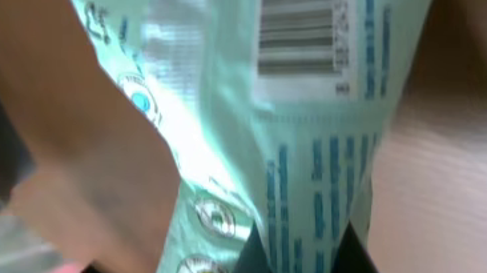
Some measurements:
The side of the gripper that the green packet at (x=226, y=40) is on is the left.
